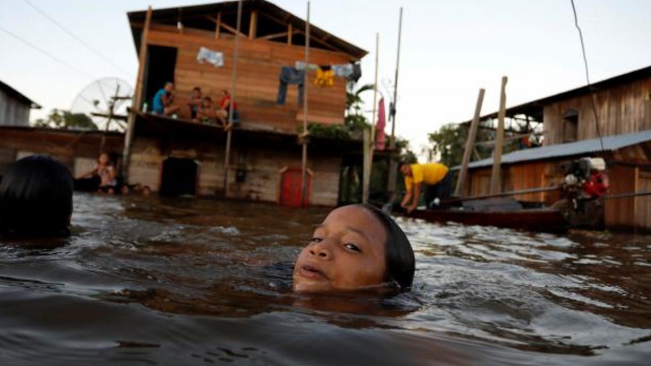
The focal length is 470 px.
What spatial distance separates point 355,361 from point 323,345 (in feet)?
0.36

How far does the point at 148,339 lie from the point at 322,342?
414mm

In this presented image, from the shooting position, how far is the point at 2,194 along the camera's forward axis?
2896mm

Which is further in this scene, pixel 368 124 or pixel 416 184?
pixel 368 124

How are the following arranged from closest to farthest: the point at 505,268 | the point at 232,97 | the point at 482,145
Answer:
the point at 505,268, the point at 232,97, the point at 482,145

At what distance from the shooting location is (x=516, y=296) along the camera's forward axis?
7.50ft

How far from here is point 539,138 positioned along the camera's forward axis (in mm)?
21766

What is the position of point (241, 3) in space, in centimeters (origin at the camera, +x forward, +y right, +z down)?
(1496, -264, -561)

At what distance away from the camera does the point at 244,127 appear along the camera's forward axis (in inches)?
626

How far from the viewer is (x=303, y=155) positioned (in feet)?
50.4

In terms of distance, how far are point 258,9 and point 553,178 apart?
11446 millimetres

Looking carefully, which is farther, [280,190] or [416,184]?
[280,190]

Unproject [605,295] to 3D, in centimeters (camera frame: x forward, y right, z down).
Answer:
(242, 145, 58)

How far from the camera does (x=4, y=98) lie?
25.5 meters

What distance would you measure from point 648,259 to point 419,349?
451cm

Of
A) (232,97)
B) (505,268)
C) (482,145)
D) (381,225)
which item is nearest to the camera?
(381,225)

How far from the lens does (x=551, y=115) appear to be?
20420 millimetres

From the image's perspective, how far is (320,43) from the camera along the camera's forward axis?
666 inches

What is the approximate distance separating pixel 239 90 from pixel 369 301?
49.4 feet

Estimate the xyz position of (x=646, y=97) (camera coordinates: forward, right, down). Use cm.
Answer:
(1615, 1109, -296)

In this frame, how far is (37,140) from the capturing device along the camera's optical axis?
18.4m

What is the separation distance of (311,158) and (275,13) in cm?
507

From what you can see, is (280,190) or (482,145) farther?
(482,145)
